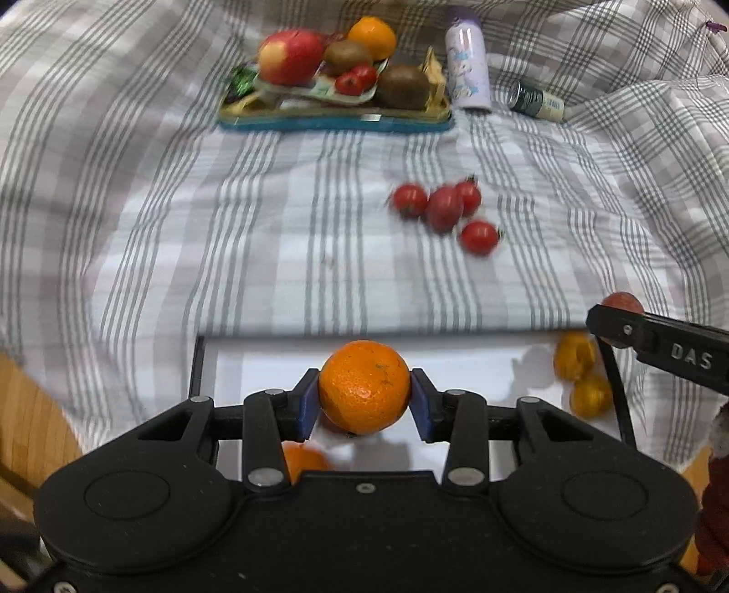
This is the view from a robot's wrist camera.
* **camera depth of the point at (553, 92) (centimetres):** 47.0
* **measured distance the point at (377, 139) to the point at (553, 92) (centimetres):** 39.2
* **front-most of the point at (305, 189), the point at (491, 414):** point at (491, 414)
